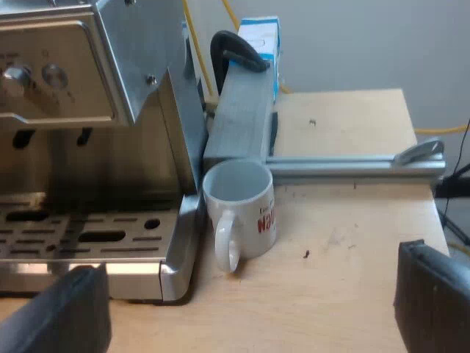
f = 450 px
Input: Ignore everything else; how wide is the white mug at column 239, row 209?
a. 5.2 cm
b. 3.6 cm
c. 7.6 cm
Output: c. 7.6 cm
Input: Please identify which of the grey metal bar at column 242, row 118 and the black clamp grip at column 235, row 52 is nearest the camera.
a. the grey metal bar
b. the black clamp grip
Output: a. the grey metal bar
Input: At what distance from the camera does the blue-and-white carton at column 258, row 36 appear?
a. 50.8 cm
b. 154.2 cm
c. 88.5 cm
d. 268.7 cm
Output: c. 88.5 cm
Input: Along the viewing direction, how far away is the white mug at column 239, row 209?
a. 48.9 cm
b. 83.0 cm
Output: a. 48.9 cm
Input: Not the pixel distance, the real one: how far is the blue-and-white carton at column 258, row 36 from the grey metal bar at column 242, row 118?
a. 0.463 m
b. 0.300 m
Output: b. 0.300 m
